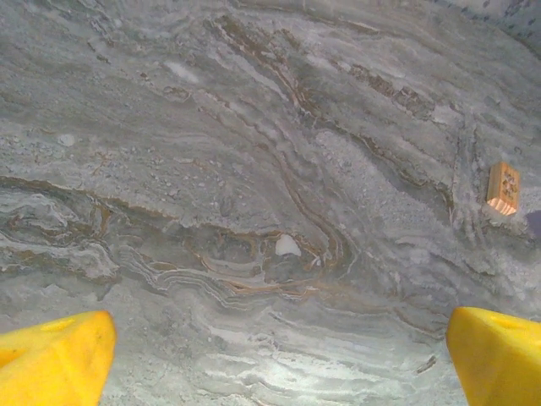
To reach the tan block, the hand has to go right.
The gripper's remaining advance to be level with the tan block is 28.1 centimetres.
